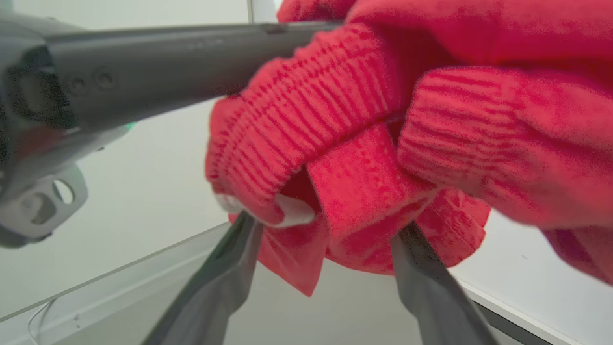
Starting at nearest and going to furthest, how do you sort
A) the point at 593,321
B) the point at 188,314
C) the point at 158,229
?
the point at 188,314 < the point at 593,321 < the point at 158,229

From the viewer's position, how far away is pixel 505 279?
1.978 feet

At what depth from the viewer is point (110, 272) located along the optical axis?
0.698 m

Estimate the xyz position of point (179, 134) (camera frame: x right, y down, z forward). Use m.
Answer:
(-0.279, -0.081, 0.724)

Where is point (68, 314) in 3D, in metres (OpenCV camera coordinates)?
(-0.487, 0.291, 0.647)

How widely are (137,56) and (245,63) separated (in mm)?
25

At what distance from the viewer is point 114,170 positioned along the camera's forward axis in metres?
0.656

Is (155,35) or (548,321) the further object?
(548,321)

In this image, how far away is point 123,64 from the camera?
76mm

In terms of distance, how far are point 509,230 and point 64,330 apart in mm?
896

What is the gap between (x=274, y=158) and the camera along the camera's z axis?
0.073 metres

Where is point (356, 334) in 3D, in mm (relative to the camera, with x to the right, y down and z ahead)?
(108, 354, 662)

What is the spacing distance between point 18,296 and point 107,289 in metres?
0.152

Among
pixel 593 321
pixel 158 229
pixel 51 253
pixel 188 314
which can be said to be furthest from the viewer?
pixel 158 229

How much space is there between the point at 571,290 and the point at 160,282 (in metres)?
0.880

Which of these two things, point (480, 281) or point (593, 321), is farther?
point (480, 281)

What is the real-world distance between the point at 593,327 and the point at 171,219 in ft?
2.897

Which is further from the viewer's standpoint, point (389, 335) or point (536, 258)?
point (389, 335)

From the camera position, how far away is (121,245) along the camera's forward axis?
2.299ft

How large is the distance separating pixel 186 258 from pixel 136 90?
2.670 feet

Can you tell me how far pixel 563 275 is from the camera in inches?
20.12

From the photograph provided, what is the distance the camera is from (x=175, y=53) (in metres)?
0.080

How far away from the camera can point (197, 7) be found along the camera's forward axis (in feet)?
2.241
